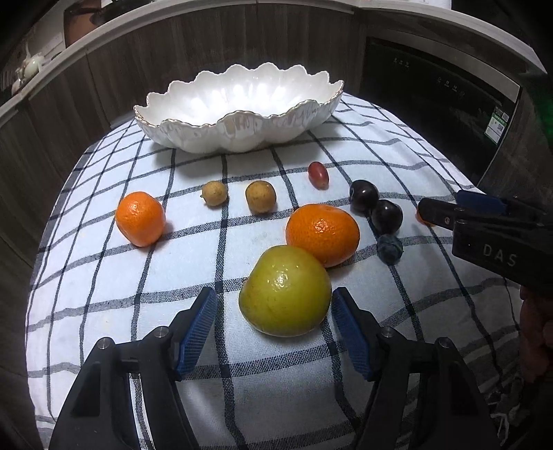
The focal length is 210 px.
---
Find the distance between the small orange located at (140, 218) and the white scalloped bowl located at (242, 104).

28.5 cm.

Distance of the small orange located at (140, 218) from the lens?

13.1 cm.

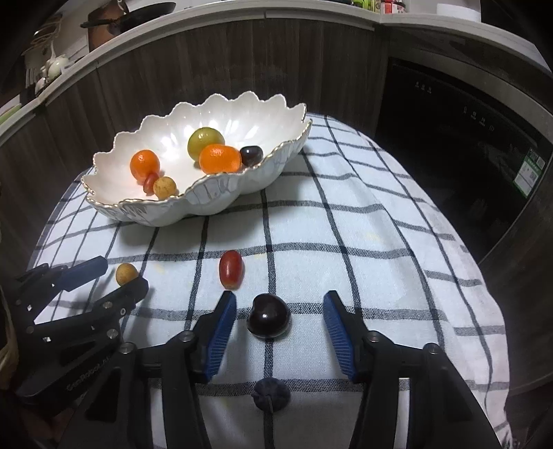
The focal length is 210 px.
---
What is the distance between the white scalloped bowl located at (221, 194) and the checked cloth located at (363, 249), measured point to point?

12.0 cm.

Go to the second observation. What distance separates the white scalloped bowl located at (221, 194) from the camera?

14.9 cm.

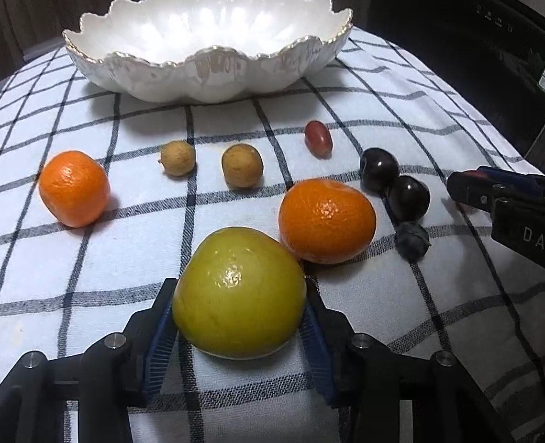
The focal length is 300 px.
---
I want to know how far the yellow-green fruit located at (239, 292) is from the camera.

8.3 cm.

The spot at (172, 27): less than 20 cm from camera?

No.

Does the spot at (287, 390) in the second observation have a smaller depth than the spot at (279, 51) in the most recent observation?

Yes.

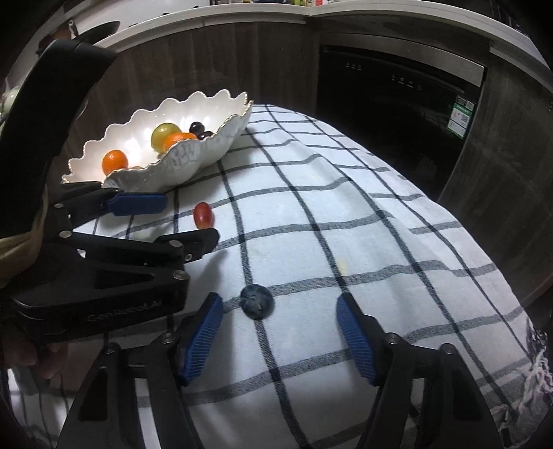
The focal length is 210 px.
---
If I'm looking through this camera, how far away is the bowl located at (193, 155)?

17.5 cm.

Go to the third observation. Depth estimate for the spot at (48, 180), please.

12.0 cm.

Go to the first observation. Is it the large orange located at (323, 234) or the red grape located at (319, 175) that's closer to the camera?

The large orange.

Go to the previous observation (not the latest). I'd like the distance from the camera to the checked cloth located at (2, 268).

12.1 cm.

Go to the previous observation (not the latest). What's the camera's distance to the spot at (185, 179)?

17.5 cm.

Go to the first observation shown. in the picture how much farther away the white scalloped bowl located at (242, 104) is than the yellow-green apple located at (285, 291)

22.6 cm.

